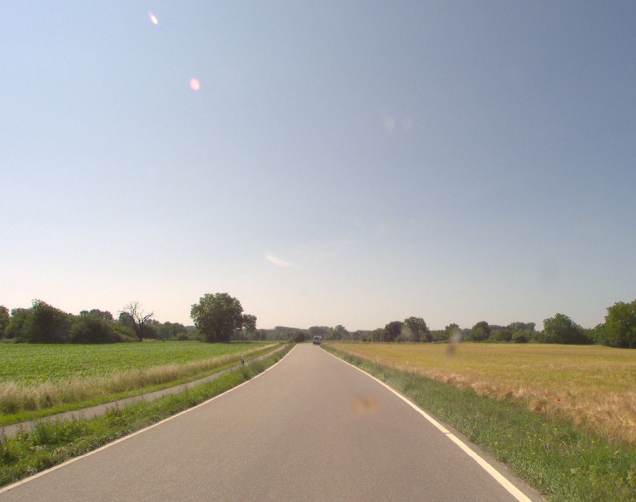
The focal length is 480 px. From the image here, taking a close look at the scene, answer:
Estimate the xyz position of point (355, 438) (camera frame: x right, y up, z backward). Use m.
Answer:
(0.62, -3.01, -7.45)

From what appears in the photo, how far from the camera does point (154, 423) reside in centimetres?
1011

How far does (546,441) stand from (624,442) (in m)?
1.61

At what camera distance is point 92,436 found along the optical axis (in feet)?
27.4

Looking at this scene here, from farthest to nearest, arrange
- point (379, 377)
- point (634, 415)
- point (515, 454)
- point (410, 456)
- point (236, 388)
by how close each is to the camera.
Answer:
1. point (379, 377)
2. point (236, 388)
3. point (634, 415)
4. point (410, 456)
5. point (515, 454)

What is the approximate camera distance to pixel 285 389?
55.0 feet

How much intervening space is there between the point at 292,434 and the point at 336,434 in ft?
2.46

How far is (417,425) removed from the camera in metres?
8.48

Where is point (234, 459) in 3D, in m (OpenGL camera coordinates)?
(-1.17, -2.86, -6.42)

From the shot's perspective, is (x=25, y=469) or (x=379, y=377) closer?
(x=25, y=469)

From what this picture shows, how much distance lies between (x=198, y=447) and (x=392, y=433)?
3.22 m

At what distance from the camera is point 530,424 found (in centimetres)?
744

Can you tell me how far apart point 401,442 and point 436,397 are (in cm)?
472

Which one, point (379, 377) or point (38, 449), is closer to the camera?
point (38, 449)

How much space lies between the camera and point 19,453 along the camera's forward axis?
6.82 metres

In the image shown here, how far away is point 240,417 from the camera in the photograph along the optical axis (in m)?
10.4

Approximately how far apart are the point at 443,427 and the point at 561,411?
231 centimetres

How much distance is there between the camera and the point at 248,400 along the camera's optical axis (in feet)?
45.7

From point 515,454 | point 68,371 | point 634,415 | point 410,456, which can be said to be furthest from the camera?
point 68,371

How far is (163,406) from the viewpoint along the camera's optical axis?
11562mm

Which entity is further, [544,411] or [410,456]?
[544,411]

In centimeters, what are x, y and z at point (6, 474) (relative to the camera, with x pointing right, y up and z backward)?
(-391, -277, -598)

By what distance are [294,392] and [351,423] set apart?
273 inches
